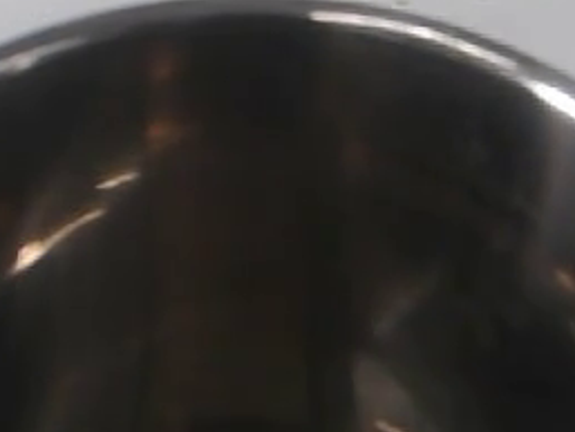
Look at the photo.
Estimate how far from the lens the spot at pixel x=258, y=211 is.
I'd say 11.4 centimetres.

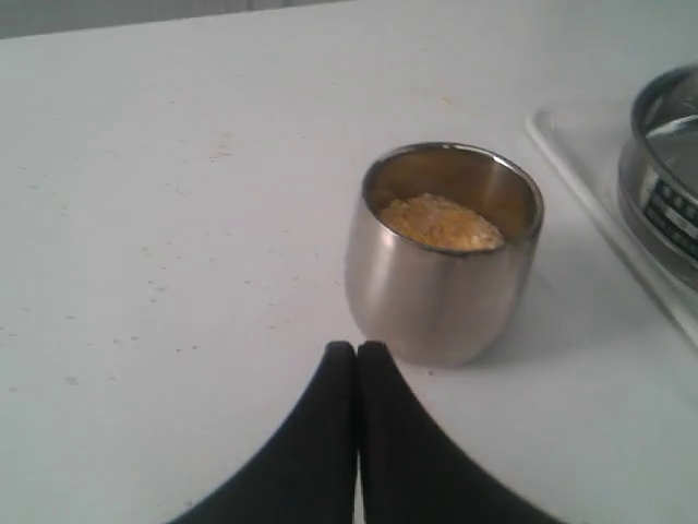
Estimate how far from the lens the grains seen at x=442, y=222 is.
I'd say 22.6 centimetres.

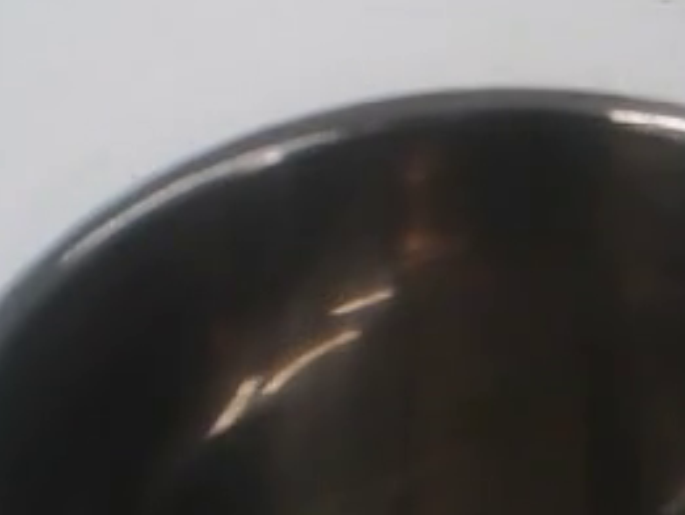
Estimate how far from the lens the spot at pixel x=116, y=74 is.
I'd say 34.8 centimetres.

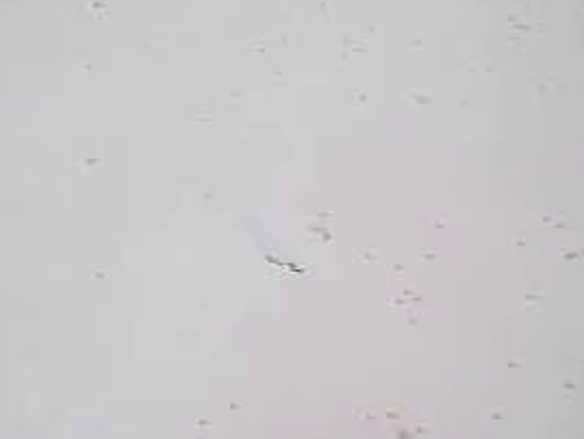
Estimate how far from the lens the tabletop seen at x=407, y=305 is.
I'd say 29.9 centimetres.

